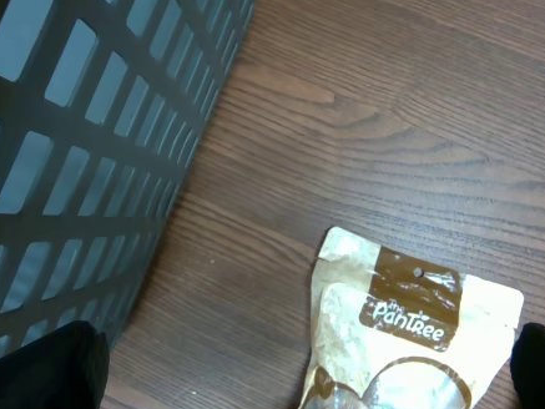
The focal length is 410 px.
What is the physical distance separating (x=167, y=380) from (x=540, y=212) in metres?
0.325

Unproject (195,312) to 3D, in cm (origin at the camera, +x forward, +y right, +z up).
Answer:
(33.0, -6.2, -8.7)

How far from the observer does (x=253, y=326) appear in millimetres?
324

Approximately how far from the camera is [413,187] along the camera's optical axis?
317 mm

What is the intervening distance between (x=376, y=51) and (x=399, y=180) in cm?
10.8

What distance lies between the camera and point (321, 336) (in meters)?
0.294

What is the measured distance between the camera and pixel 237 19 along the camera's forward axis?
0.938ft

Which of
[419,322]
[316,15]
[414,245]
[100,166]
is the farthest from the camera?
[316,15]

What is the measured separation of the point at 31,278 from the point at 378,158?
9.78 inches

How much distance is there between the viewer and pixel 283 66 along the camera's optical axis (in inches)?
13.24

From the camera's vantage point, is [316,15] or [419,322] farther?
[316,15]

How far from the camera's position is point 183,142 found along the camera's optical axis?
28.3cm

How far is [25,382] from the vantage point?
73mm

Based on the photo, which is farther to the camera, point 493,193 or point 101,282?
point 493,193

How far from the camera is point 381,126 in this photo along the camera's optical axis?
32.4 centimetres

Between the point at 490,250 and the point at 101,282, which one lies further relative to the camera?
the point at 490,250

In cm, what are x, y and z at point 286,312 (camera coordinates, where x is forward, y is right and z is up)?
(32.2, 1.1, -8.6)

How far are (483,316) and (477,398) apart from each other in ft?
0.197

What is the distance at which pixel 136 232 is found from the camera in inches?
10.29

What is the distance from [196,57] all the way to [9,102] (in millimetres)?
141

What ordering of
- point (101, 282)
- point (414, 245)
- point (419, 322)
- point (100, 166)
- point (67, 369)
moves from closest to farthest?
point (67, 369), point (100, 166), point (101, 282), point (419, 322), point (414, 245)

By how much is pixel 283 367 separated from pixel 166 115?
210 millimetres

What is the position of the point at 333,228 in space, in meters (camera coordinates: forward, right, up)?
(0.320, 0.049, -0.019)
